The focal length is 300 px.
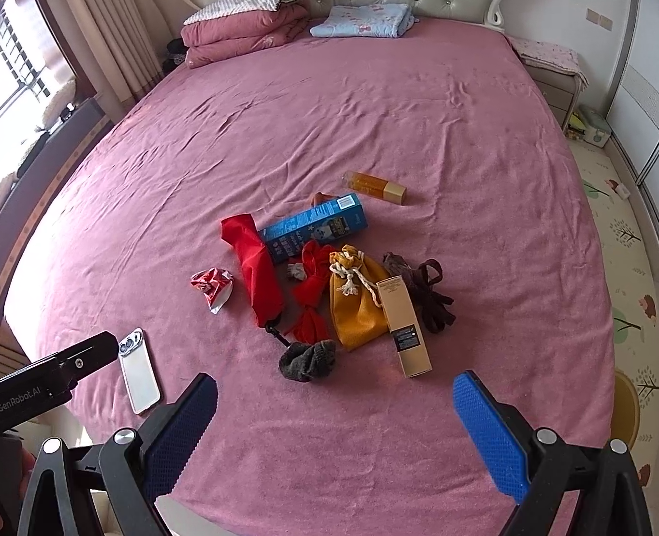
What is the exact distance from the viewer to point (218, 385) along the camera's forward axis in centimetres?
40.2

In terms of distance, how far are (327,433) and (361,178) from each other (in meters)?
0.427

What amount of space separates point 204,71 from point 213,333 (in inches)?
58.72

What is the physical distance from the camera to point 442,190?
514mm

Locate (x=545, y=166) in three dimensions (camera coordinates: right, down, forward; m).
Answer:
(0.486, -0.243, 0.515)

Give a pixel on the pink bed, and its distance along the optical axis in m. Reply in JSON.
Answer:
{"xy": [385, 111], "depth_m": 0.679}

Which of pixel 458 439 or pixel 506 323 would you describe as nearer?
pixel 458 439

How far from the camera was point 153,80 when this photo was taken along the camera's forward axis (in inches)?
63.20

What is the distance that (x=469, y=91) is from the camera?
70.5 cm

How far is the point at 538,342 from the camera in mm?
348

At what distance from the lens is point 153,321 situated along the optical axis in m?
0.479

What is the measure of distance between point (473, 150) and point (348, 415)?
1.891 feet

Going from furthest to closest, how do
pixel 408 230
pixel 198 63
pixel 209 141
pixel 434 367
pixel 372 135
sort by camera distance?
pixel 198 63
pixel 209 141
pixel 372 135
pixel 408 230
pixel 434 367

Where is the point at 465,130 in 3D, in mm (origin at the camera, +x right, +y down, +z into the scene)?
(320, -333, 601)

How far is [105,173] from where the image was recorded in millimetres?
861

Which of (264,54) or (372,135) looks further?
(264,54)

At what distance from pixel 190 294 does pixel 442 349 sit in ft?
1.393

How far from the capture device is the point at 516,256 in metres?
0.425
